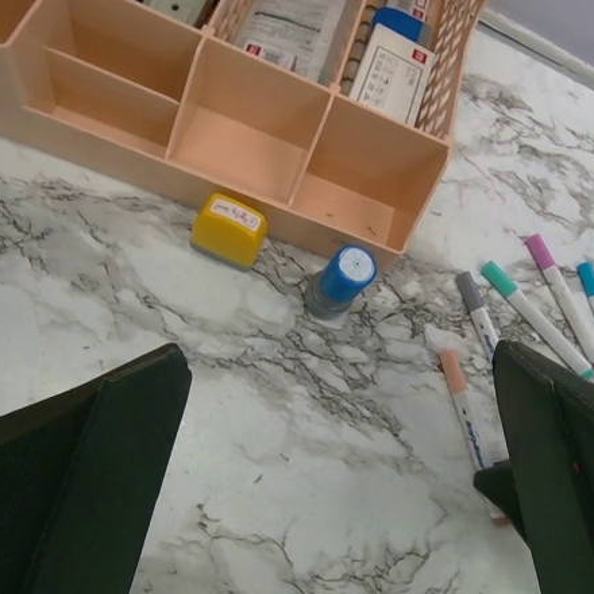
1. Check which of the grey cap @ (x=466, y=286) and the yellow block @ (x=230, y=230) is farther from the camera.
The grey cap
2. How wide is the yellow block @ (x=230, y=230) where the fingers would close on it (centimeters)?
4.1cm
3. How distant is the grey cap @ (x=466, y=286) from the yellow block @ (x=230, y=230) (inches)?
7.4in
